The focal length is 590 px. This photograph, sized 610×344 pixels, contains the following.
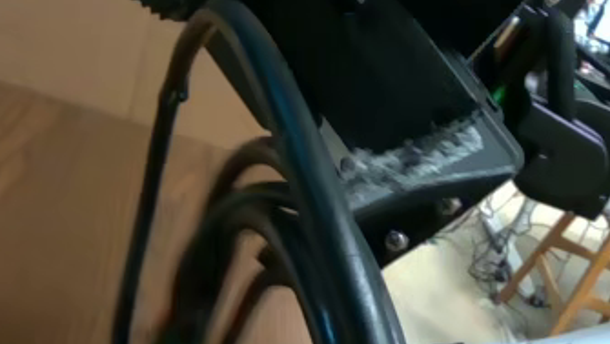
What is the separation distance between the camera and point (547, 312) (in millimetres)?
2478

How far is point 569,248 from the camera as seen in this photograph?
2232 millimetres

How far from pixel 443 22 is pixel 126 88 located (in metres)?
0.786

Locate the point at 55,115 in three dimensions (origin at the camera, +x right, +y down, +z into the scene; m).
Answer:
(-0.339, -0.078, 0.869)

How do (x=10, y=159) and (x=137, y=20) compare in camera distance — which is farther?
(x=137, y=20)

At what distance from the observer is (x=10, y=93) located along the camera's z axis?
883 millimetres

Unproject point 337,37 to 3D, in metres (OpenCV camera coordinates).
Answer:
(0.011, -0.042, 0.187)

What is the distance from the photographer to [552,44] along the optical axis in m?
0.245

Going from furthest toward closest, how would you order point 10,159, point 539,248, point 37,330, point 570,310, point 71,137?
point 539,248
point 570,310
point 71,137
point 10,159
point 37,330

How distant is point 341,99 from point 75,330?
0.461 metres

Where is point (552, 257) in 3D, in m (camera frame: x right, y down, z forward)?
(1.017, 0.352, 2.314)

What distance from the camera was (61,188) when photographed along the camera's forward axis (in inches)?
28.92

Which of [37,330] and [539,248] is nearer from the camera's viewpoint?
[37,330]

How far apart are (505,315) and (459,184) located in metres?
2.420

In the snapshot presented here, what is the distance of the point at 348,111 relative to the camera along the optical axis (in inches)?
7.46

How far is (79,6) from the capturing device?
85.2cm

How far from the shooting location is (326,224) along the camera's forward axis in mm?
73

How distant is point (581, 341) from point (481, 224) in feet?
8.877

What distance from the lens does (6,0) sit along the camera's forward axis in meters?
0.851

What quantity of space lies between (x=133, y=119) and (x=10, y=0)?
0.219 metres

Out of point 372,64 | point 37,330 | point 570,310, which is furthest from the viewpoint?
point 570,310

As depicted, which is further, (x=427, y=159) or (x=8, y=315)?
(x=8, y=315)

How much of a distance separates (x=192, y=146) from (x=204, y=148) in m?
0.019
